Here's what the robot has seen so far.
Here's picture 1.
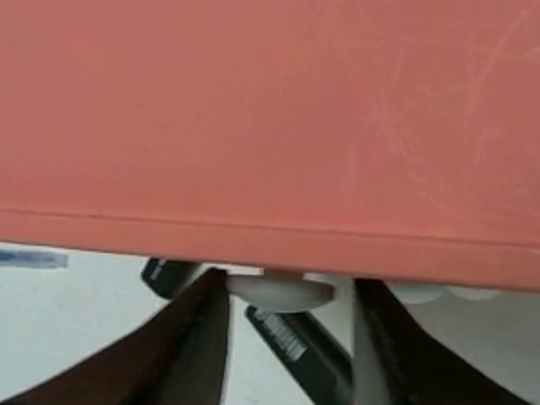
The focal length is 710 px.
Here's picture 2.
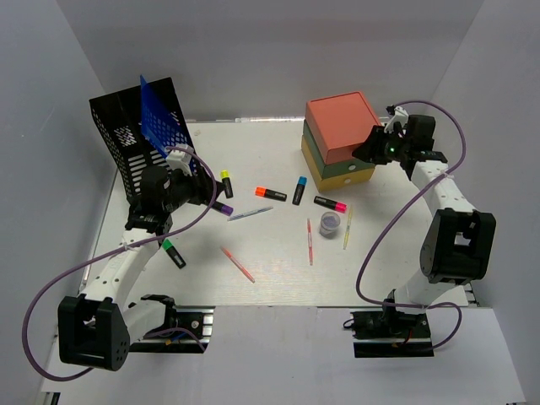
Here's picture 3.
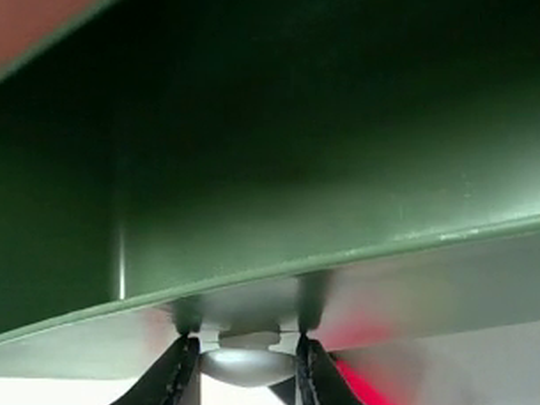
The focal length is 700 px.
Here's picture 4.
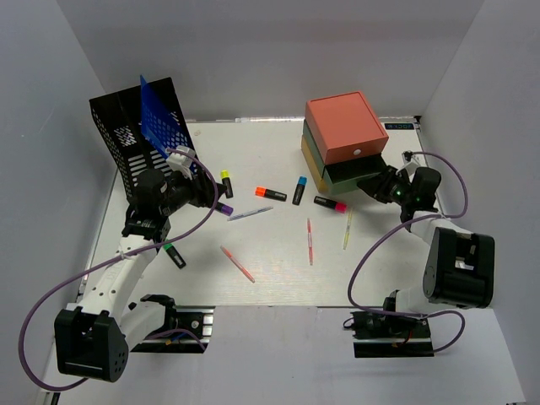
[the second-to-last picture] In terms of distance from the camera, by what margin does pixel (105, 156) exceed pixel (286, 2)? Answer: about 34 mm
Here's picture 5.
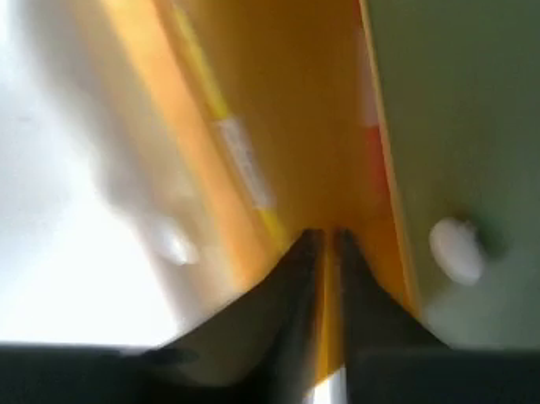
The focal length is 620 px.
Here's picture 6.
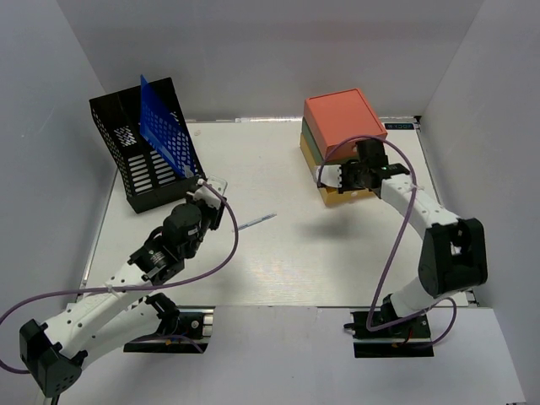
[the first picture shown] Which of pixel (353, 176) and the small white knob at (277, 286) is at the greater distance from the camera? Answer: the small white knob at (277, 286)
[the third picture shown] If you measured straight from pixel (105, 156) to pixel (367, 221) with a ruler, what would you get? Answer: about 103 mm
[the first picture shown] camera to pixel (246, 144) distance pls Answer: about 107 mm
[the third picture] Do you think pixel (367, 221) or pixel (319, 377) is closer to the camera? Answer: pixel (319, 377)
